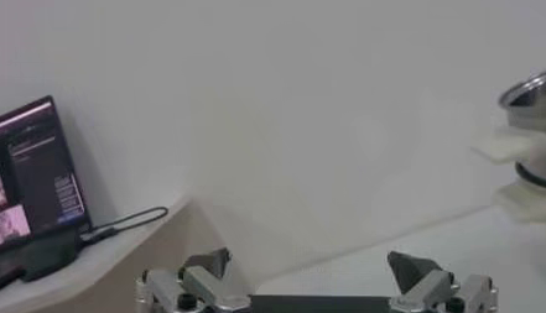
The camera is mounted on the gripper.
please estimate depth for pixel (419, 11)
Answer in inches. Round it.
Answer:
26
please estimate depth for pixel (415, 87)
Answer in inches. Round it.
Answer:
26
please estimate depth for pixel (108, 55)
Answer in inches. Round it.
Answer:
30
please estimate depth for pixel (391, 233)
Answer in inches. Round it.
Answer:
28
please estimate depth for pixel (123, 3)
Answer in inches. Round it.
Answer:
29
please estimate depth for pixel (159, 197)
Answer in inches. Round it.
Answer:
31
